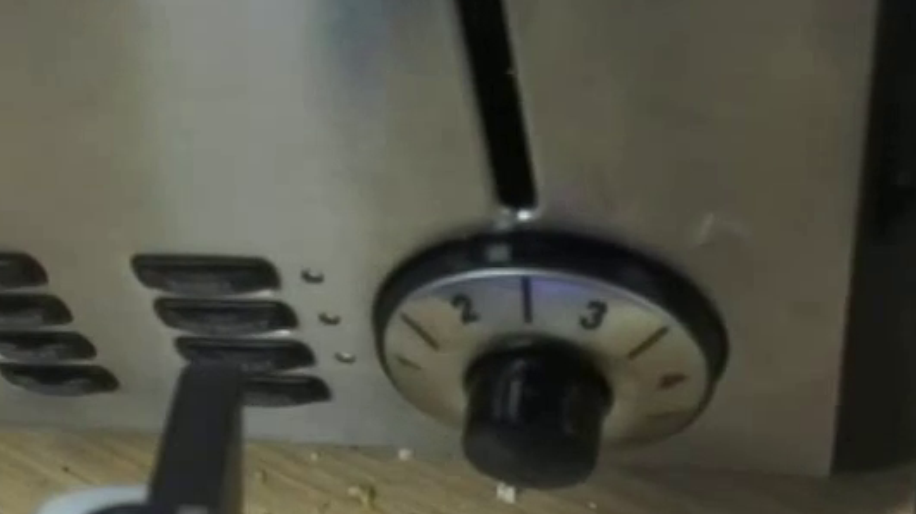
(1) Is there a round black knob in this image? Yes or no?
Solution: Yes.
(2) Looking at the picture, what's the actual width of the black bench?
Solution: I don't see any black bench in this image.
